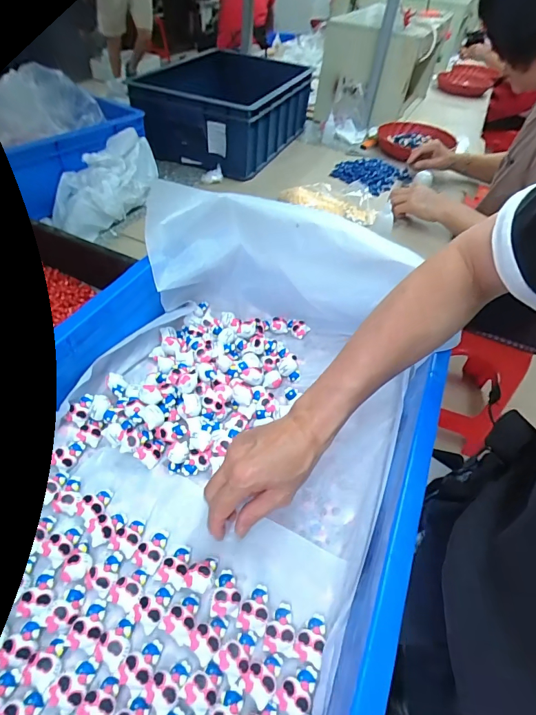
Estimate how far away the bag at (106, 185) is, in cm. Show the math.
Endpoints: (42, 222), (147, 141)
Real size: about 27.4 cm
Size in pixels = sqrt((147 - 42)^2 + (222 - 141)^2) = 133 px
Focal length: about 390 px
Distance = focal length * real size / size in pixels = 390 * 27.4 / 133 = 80.3 cm
